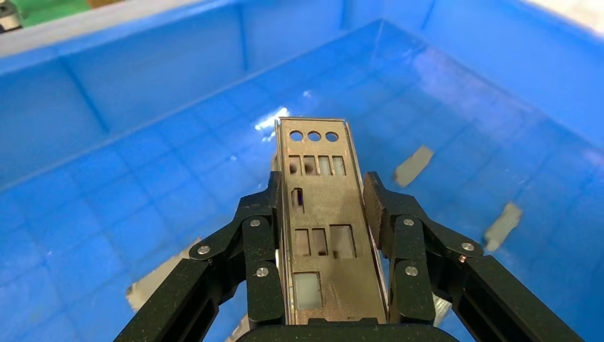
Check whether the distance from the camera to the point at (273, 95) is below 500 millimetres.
yes
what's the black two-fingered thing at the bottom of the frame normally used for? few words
gripping and picking up objects
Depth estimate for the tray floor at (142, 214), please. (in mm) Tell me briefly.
225 millimetres.
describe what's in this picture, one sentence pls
A black gripper holds a flat metal piece with round and rectangular cutouts above a bin that has a few other small pieces lying in it.
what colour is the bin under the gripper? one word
Blue
